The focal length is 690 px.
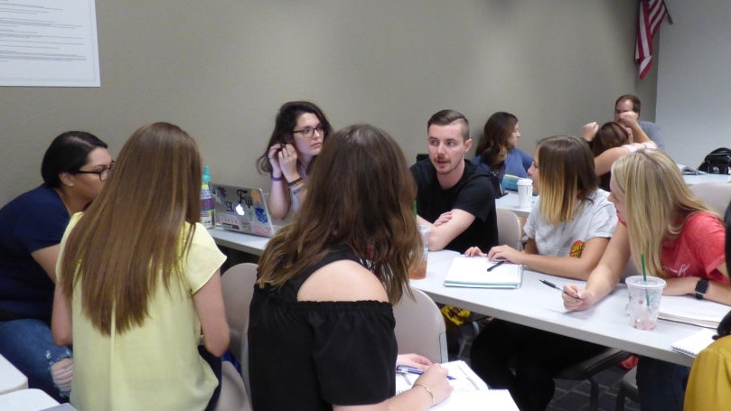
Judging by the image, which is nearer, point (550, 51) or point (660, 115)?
point (550, 51)

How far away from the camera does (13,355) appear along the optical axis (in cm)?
231

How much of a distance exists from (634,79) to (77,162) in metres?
5.76

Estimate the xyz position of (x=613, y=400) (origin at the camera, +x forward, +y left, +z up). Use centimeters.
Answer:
(297, -110, -87)

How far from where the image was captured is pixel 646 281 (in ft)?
5.85

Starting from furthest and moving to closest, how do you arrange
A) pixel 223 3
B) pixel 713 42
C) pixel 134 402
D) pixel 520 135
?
pixel 713 42 > pixel 520 135 > pixel 223 3 > pixel 134 402

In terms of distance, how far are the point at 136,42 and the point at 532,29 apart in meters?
3.28

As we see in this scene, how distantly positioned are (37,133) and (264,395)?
2.21m

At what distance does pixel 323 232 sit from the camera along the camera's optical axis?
1392 millimetres

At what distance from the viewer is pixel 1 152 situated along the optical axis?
3.02 meters

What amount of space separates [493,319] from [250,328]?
1.45m

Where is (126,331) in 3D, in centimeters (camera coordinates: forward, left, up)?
(177, 59, -31)

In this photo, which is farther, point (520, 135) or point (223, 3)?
point (520, 135)

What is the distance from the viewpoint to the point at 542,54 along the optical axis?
18.5ft

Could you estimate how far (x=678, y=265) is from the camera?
2.04 metres

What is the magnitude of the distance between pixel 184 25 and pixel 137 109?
492mm

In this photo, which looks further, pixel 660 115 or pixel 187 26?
pixel 660 115

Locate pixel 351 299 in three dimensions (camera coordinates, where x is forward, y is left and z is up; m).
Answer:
(1.28, 0.02, -0.17)

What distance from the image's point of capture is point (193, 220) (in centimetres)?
188

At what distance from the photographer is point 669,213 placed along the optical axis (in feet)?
6.44

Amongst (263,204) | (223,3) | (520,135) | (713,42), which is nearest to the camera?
(263,204)

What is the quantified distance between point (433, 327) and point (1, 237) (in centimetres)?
162

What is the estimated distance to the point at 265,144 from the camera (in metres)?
3.94
